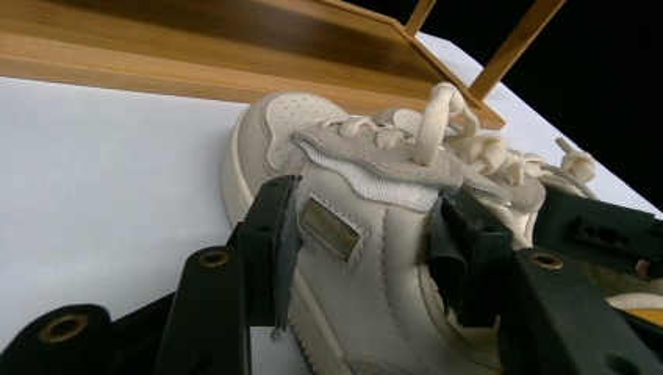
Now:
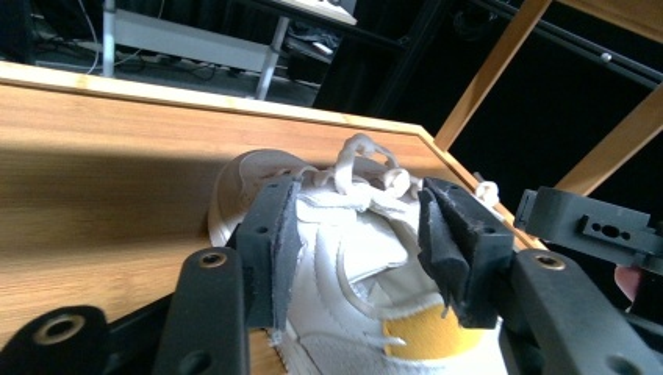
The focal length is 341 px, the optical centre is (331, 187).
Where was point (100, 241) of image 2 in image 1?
out of view
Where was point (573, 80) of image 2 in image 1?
out of view
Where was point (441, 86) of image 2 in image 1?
out of view
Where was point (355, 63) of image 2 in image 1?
out of view
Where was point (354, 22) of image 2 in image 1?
out of view
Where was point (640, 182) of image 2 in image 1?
out of view
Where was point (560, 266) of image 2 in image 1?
on the gripper
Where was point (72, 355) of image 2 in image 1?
on the gripper
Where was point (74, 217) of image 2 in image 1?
out of view
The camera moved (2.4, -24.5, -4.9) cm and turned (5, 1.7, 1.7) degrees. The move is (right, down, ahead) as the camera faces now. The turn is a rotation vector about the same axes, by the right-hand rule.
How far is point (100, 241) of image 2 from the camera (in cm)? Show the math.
In image 1: out of view, so can't triangulate
Depth ≈ 15.2 cm
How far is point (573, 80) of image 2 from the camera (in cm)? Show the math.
In image 1: out of view, so can't triangulate
Depth ≈ 97.7 cm
